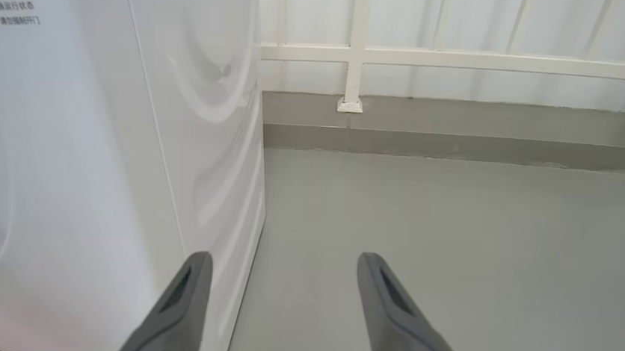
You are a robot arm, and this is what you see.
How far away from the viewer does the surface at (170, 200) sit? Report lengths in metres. 0.29
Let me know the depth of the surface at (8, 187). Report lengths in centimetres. 24
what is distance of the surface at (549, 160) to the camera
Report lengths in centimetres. 113
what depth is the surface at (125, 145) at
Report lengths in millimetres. 224
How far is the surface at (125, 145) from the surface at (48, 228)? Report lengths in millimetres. 101
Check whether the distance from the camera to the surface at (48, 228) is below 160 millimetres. Nope
